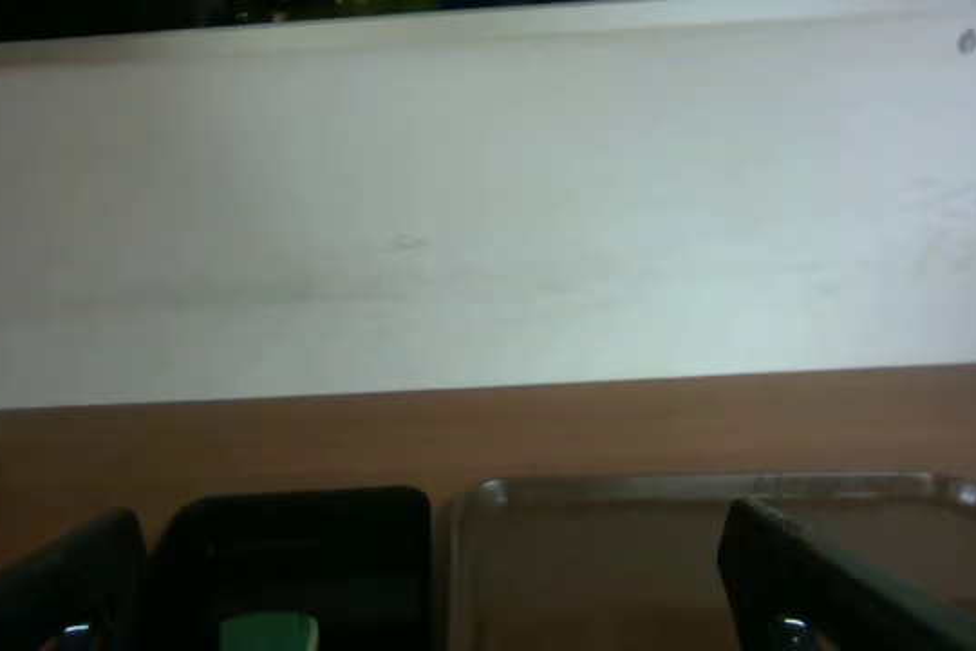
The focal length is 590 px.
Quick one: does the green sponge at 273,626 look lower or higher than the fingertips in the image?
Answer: Lower.
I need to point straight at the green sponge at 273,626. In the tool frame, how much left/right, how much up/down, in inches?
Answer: 3.7 in to the left, 9.2 in down.
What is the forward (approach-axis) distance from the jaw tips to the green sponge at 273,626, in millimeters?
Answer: About 157 mm.
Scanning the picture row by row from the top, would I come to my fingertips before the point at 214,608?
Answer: Yes.
